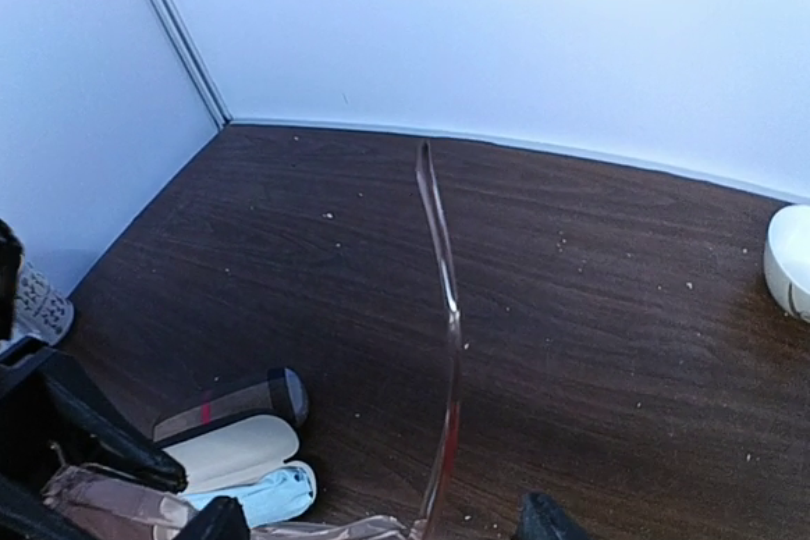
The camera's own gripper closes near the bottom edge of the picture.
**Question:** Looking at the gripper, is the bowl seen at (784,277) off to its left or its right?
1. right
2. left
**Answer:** 1

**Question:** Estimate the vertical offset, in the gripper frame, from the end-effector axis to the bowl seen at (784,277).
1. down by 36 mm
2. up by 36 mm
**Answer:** 1

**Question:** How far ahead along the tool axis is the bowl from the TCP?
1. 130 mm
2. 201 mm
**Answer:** 2

